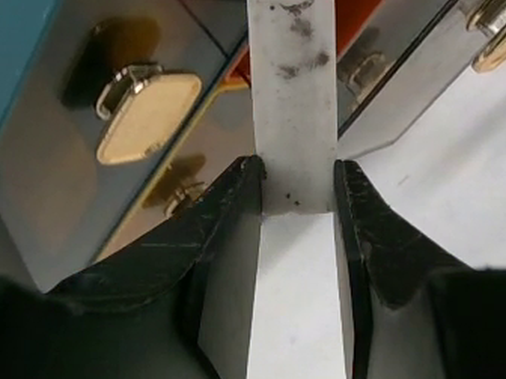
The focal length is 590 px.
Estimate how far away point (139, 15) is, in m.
0.16
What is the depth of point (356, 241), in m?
0.09
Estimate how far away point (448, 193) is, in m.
0.34
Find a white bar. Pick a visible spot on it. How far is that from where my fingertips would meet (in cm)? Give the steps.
Where the fingertips would meet: at (294, 172), depth ≈ 14.9 cm
White bar: at (291, 24), depth ≈ 13.3 cm
Forward = object depth - fingertip depth = 13.3 - 14.9 = -1.6 cm
Right of the fingertips ≈ 0.0 cm
Down from the fingertips ≈ -3.5 cm
Straight-line distance = sqrt(forward^2 + right^2 + down^2) = sqrt((-1.6)^2 + 0.0^2 + (-3.5)^2) = 3.8 cm
